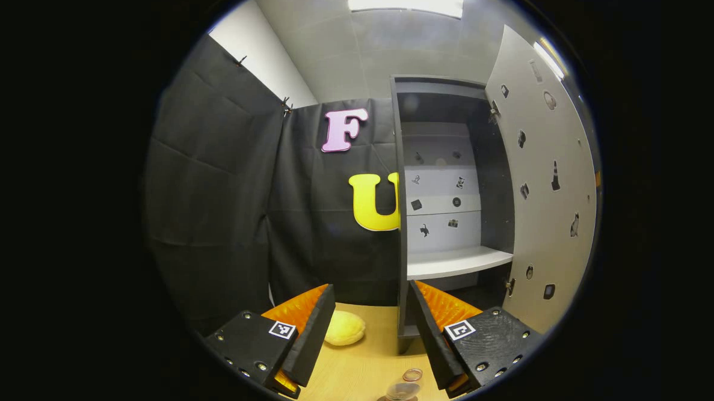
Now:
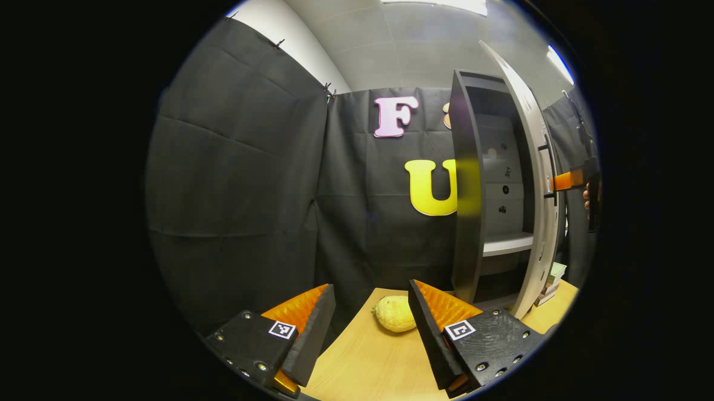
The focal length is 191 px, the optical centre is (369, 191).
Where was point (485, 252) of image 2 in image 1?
[409, 272]
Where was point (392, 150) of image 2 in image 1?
[338, 164]
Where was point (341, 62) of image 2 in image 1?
[309, 74]
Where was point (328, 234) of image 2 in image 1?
[279, 248]
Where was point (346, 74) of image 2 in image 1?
[313, 86]
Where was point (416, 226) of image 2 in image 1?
[360, 241]
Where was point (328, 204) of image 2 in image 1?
[278, 219]
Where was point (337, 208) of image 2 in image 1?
[286, 223]
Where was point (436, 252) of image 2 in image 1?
[383, 267]
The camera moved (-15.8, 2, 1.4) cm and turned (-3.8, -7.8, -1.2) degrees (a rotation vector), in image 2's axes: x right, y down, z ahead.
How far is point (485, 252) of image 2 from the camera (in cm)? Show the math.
In image 1: (409, 272)
Lens distortion: too large to triangulate
Depth by eye ≈ 42.5 cm
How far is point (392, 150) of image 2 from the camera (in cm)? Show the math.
In image 1: (338, 164)
Lens distortion: too large to triangulate
Depth by eye ≈ 103.3 cm
